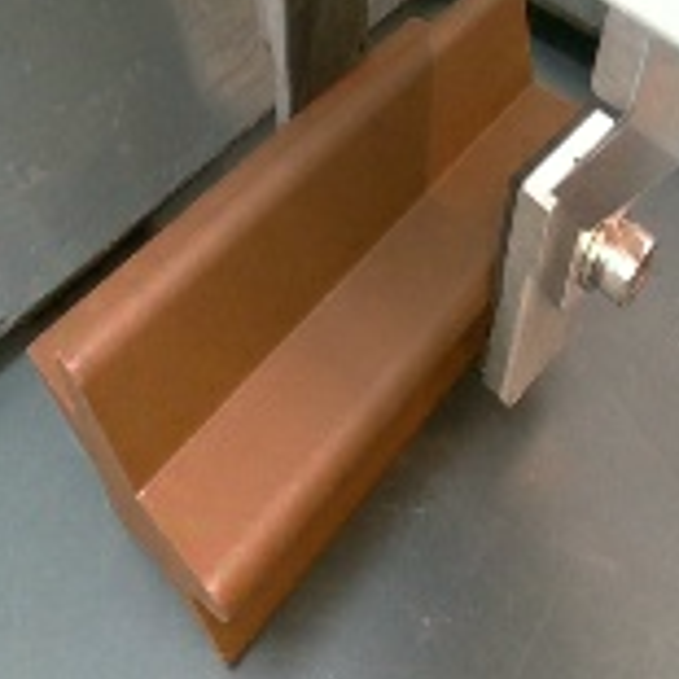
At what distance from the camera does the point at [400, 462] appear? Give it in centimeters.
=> Approximately 14.0 centimeters
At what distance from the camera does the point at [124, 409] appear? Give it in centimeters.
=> Approximately 11.0 centimeters
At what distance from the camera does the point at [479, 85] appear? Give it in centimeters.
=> Approximately 15.3 centimeters
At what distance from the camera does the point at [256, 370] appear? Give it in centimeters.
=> Approximately 12.6 centimeters
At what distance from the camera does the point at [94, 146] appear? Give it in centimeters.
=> Approximately 16.6 centimeters
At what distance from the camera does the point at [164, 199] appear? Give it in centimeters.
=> Approximately 17.6 centimeters
